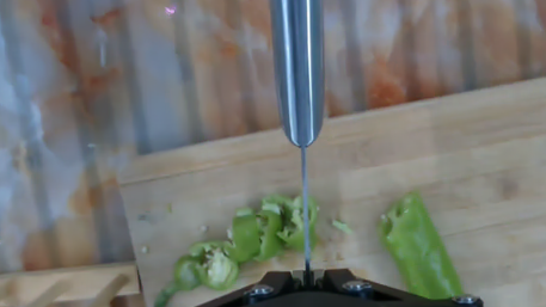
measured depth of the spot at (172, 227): 15 in
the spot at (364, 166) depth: 15 in
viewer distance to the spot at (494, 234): 15 in
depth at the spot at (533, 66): 15 in
